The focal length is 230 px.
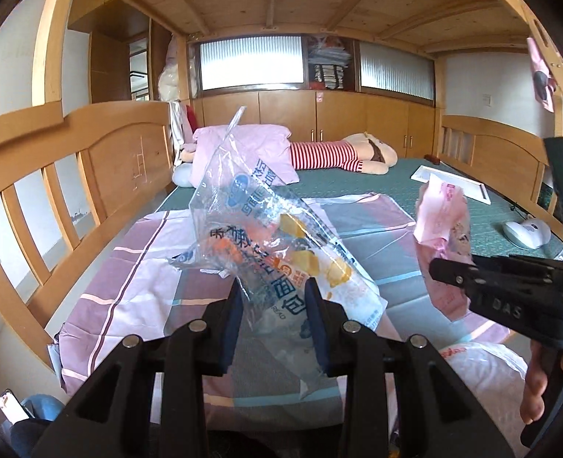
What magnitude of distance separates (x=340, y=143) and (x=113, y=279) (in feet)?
4.129

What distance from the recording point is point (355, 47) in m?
1.164

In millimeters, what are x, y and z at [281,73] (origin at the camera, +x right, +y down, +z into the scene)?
(8, -1065, 1286)

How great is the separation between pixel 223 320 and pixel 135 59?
143.25 inches

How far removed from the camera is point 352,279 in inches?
4.81

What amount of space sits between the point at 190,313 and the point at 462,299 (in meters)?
0.418

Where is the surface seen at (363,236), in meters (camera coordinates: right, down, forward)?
(0.225, 0.021, 0.594)

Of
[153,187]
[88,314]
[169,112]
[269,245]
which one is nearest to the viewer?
[269,245]

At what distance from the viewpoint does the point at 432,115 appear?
1371mm

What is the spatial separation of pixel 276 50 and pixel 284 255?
5.357 ft

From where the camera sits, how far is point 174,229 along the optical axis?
2.191 feet

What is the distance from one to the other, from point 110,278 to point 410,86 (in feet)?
6.871

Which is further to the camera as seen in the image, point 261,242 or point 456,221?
point 456,221

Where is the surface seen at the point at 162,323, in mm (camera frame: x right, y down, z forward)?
(-220, 176, 352)

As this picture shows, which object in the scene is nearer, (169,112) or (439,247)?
(439,247)

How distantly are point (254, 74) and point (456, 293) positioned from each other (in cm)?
162.0

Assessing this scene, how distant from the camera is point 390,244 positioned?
0.559 metres

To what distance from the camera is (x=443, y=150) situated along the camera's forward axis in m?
1.434

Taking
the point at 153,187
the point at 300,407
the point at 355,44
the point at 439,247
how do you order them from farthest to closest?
the point at 355,44 > the point at 153,187 > the point at 300,407 > the point at 439,247

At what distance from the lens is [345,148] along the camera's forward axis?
117.4 cm

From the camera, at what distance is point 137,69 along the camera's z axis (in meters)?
2.089

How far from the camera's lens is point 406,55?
1159 millimetres

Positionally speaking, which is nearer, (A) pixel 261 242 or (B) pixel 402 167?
(A) pixel 261 242
